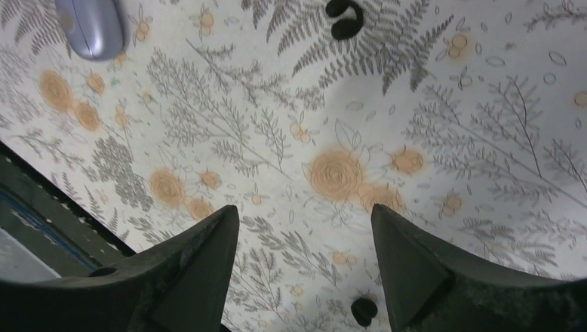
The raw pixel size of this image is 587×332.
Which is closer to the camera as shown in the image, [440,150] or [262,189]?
[440,150]

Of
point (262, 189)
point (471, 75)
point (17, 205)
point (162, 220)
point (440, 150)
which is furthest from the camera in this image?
point (17, 205)

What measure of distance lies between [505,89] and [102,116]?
0.338 metres

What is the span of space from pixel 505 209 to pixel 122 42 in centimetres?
32.2

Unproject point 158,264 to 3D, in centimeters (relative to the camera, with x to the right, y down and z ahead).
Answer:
(-3.3, 2.4, 8.0)

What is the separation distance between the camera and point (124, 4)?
0.269 meters

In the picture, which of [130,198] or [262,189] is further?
[130,198]

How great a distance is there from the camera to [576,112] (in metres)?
0.187

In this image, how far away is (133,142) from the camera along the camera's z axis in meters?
0.318

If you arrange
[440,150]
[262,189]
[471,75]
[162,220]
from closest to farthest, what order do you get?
[471,75] < [440,150] < [262,189] < [162,220]

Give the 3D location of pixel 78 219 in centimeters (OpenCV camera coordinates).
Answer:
(-25.2, 6.3, 39.0)

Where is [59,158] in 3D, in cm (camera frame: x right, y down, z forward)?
(-25.5, -0.8, 36.4)

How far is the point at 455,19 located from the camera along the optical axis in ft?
0.632

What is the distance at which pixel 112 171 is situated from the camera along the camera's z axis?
343 mm

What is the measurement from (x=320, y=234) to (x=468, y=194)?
121 mm

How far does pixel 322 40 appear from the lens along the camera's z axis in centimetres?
22.5

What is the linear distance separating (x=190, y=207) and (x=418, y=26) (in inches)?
9.88

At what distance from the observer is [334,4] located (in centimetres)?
20.9

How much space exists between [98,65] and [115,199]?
140mm

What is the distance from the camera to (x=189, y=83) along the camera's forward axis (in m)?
0.274

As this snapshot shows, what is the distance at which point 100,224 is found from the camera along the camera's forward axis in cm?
38.5

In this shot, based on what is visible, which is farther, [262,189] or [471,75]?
[262,189]

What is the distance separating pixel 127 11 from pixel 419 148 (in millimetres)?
253
